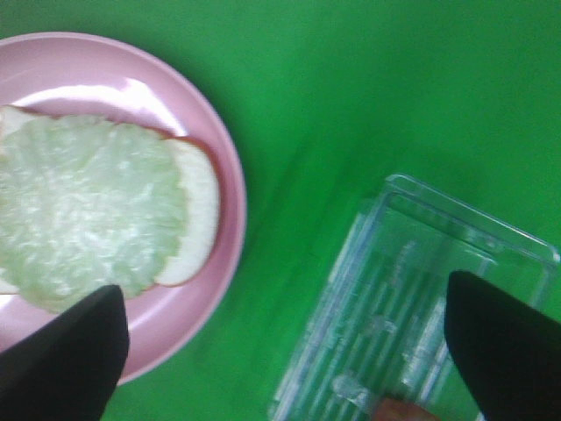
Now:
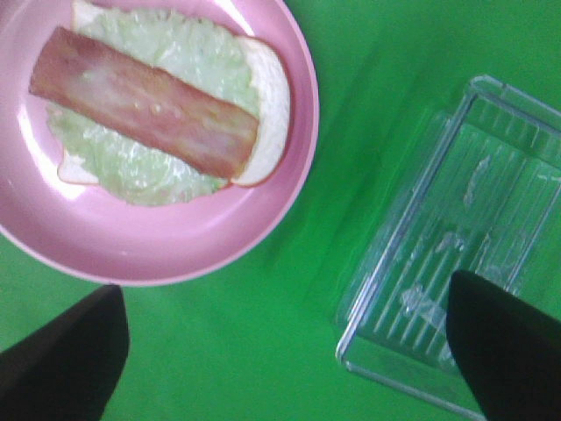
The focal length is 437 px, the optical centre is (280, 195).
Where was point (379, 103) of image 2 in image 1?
[307, 195]
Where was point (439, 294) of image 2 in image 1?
[370, 377]
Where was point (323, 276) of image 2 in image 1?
[257, 367]
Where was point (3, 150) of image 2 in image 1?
out of view
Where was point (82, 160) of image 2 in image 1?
[3, 270]
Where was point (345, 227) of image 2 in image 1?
[278, 316]
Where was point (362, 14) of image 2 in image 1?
[288, 114]
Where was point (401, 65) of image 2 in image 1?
[326, 160]
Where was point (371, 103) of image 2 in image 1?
[299, 195]
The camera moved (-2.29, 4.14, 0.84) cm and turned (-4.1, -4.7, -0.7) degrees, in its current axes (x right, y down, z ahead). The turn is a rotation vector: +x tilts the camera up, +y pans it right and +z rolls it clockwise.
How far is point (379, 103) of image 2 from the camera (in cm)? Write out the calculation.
Match in image 1: (307, 195)
Lens distortion: small
With the camera's turn undone = (307, 195) rotated by (4.1, 4.7, 0.7) degrees = (344, 164)
Disparity in y = 164 - 103 = 61 px
Pixels from centre = 164 - 195 = -31 px
Depth = (focal length · move down - pixels from centre · move ahead) / disparity = (437 · 4.14 - (-31) · 0.84) / 61 = (1809.18 - (-26.04)) / 61 = 1835.22 / 61 = 30.1 cm
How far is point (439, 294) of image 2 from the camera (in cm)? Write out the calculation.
Match in image 1: (370, 377)
Lens distortion: small
With the camera's turn undone = (370, 377) rotated by (4.1, 4.7, 0.7) degrees = (403, 346)
Disparity in y = 346 - 294 = 52 px
Pixels from centre = 346 - 195 = 151 px
Depth = (focal length · move down - pixels from centre · move ahead) / disparity = (437 · 4.14 - 151 · 0.84) / 52 = (1809.18 - 126.84) / 52 = 1682.34 / 52 = 32.4 cm
